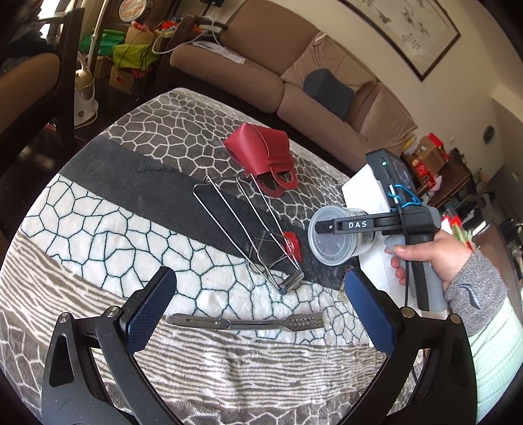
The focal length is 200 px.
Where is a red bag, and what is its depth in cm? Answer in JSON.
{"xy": [260, 149], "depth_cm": 29.9}
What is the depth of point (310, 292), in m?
0.261
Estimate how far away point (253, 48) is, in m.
1.027
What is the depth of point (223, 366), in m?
0.148
